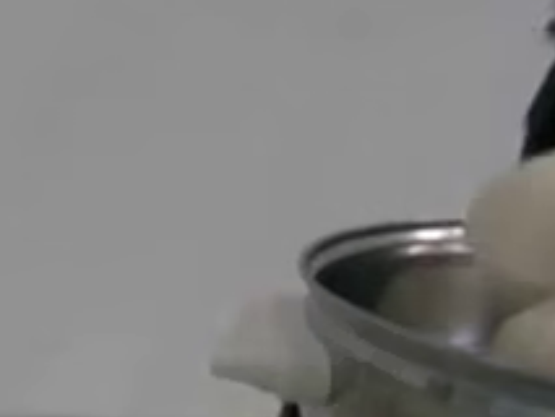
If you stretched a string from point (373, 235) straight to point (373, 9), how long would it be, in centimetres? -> 28.5 centimeters
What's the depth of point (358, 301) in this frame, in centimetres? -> 41.1 centimeters
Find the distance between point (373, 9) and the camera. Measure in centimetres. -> 67.2 centimeters
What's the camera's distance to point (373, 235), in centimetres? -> 43.4 centimeters
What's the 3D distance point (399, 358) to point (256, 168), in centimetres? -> 41.2 centimeters
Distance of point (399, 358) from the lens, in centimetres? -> 28.1 centimeters
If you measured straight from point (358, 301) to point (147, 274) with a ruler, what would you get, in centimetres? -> 30.8 centimeters
